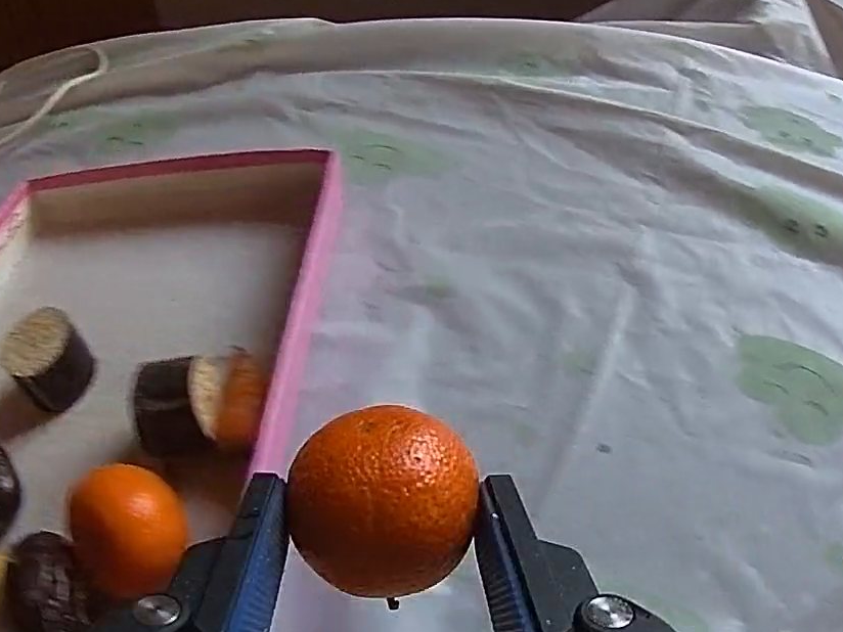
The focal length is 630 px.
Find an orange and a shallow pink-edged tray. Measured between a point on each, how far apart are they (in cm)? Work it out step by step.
Orange: pixel (381, 486), depth ≈ 10.8 cm
Shallow pink-edged tray: pixel (192, 255), depth ≈ 29.1 cm
Difference in the image plane ≈ 10.9 cm
Depth difference = 29.1 − 10.8 = 18.3 cm
Distance = √(difference in the image plane² + depth difference²) = √(10.9² + 18.3²) = 21.3 cm
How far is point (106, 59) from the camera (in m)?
0.515
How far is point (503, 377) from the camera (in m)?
0.225
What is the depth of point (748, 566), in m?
0.161
